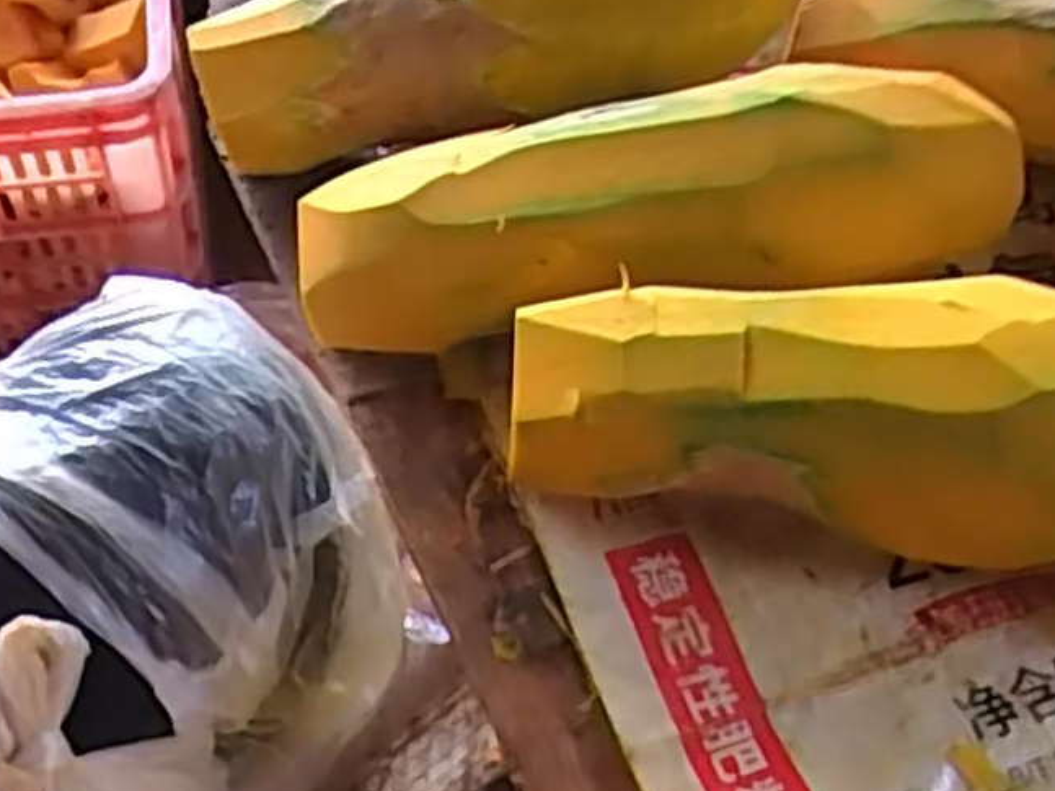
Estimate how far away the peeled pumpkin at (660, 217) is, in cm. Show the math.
Edge pixels: (296, 258), (1020, 143)
Real size ≈ 31.9 cm
Size in the image = √((1020 - 296)² + (258 - 143)²) = 733 px
Focal length ≈ 1200 px
Depth = focal length · real size / size in the image = 1200 · 31.9 / 733 = 52.2 cm
